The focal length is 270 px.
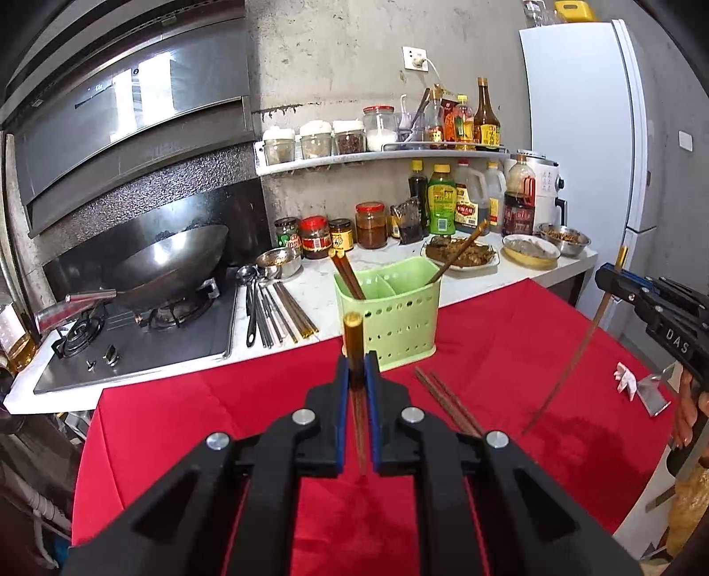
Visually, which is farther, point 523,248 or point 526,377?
point 523,248

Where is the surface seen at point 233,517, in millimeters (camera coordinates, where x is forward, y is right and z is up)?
(51, -33, -60)

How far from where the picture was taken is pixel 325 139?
0.61m

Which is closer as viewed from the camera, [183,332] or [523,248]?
[183,332]

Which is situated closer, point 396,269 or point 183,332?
point 396,269

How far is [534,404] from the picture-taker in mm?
300

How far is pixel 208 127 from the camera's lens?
1.789 ft

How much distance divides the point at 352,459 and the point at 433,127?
840 mm

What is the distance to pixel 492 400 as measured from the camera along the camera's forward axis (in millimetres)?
323

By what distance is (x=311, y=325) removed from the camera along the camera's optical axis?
0.52 m

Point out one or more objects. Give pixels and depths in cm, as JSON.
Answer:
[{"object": "wok", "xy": [173, 262], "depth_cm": 62.9}, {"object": "utensil holder", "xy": [390, 310], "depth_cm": 34.9}]

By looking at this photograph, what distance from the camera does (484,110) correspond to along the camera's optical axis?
2.183 ft

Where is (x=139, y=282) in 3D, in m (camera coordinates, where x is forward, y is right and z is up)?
(0.566, -0.575, 0.042)

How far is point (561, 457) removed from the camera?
0.22 m

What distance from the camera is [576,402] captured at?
0.28m

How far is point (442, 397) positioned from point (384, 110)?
2.271 feet

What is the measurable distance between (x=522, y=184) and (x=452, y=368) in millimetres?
697

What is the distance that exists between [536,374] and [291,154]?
712 millimetres
